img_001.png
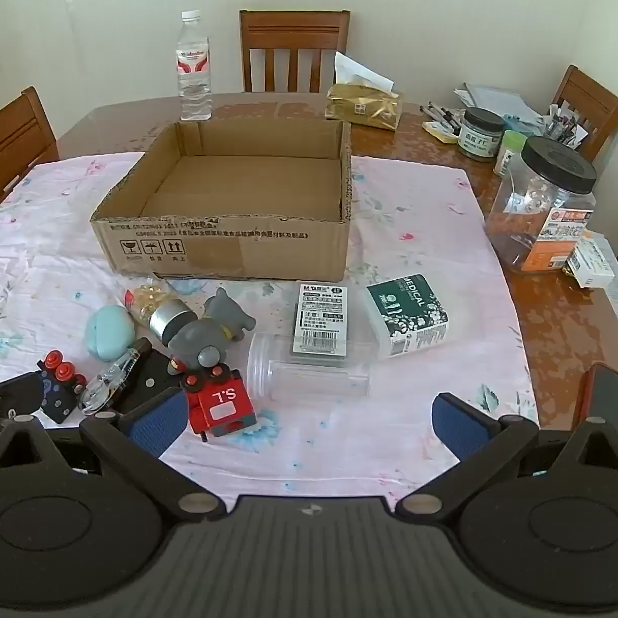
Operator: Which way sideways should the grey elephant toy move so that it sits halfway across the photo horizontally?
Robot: right
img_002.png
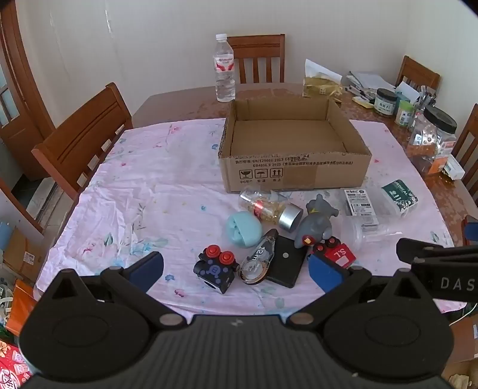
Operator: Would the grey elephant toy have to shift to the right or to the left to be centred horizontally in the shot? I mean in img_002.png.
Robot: left
